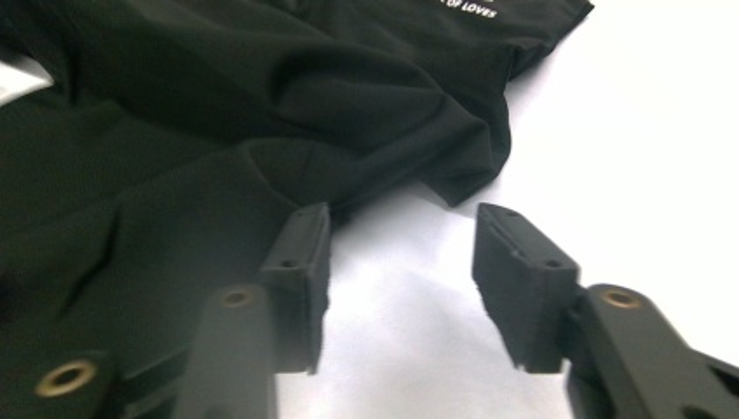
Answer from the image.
Input: Range to point (370, 114)?
Output: 0.144m
Input: the camera and point (337, 96) less than 0.2m apart?
Output: yep
Input: Which is further off, point (549, 297) or point (635, 137)?
Output: point (635, 137)
